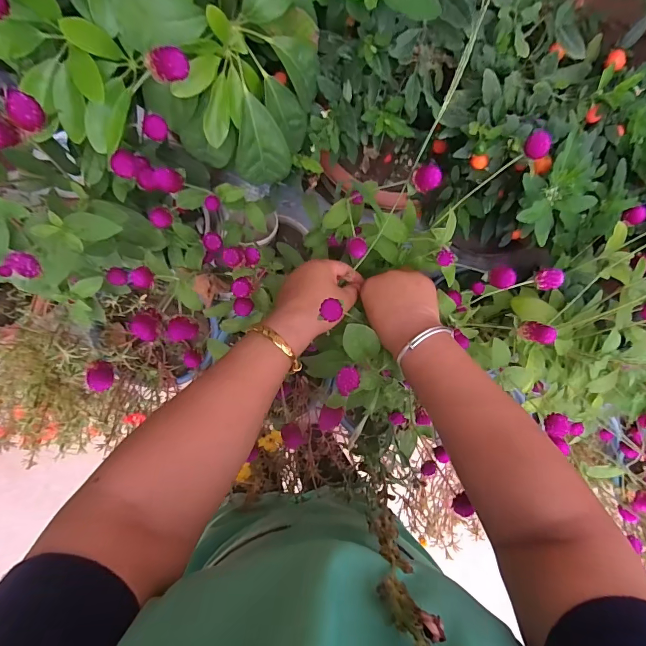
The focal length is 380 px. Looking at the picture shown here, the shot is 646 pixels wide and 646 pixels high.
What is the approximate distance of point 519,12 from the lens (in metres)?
0.433

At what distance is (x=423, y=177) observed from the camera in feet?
1.148

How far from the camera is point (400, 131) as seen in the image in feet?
1.491

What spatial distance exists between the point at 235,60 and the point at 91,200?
20.0 centimetres

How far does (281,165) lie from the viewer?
42.6 cm

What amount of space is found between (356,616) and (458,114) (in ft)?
1.489

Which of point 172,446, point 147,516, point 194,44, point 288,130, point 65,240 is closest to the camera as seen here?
point 147,516

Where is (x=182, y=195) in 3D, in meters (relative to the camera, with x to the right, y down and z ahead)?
(-0.150, -0.135, 0.450)

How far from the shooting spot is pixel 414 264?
0.442 m

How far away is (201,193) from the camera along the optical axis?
0.452 m

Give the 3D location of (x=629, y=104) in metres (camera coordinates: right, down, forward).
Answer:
(0.337, -0.237, 0.421)

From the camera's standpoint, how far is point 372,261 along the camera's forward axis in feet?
1.609

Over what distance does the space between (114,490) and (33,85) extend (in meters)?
0.335

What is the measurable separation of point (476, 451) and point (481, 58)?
0.424m

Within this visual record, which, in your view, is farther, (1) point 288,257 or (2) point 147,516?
(1) point 288,257

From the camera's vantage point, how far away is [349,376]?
0.963 feet

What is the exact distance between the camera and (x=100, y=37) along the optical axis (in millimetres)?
342

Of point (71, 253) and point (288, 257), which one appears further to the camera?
point (288, 257)

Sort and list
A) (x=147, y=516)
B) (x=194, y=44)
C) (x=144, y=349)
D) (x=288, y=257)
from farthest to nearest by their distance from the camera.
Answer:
(x=144, y=349)
(x=288, y=257)
(x=194, y=44)
(x=147, y=516)

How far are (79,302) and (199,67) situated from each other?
242 mm

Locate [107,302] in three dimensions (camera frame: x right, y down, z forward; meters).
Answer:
(-0.298, -0.024, 0.568)

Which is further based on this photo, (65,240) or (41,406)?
(41,406)

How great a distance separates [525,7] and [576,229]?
0.848ft
